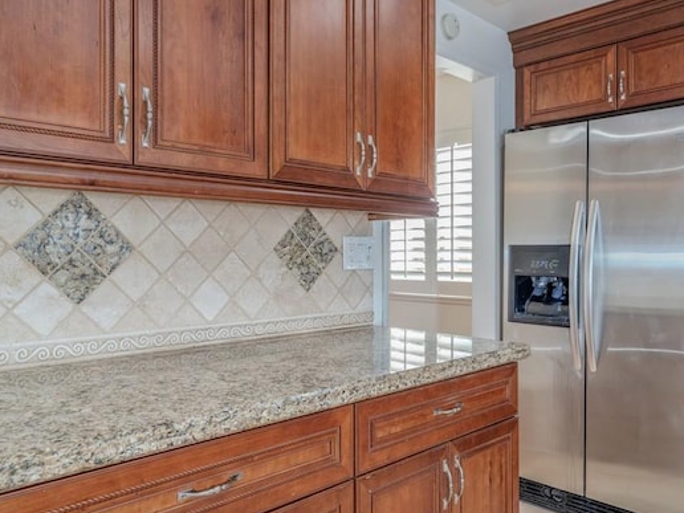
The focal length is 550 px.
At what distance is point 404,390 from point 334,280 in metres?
0.78

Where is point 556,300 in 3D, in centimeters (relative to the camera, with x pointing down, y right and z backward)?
(21, 102, -264)

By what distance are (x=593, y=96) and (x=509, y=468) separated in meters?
1.84

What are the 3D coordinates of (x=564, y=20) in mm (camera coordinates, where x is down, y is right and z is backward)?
(-1140, 1073, -2677)

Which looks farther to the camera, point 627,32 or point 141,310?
point 627,32

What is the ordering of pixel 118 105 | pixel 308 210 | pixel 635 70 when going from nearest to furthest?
pixel 118 105, pixel 308 210, pixel 635 70

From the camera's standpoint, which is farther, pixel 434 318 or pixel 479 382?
pixel 434 318

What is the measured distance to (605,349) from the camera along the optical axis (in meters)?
2.46

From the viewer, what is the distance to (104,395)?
3.75 ft

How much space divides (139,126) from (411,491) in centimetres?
110

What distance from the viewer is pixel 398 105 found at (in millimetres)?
1837

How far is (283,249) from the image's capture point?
1916mm

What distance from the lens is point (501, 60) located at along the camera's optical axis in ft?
9.39

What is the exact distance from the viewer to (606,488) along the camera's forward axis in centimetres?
248

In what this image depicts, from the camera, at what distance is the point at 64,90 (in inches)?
46.5

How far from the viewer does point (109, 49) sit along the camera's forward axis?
48.7 inches

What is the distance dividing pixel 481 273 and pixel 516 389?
1.22m

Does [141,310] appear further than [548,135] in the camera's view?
No

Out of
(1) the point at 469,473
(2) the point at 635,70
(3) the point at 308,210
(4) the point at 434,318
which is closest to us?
(1) the point at 469,473

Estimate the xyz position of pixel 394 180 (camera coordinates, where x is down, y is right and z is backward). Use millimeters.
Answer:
(-248, 172, -1819)

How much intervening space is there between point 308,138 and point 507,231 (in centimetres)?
154

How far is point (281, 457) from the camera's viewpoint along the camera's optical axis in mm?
1126

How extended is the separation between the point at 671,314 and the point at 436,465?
1.43 meters
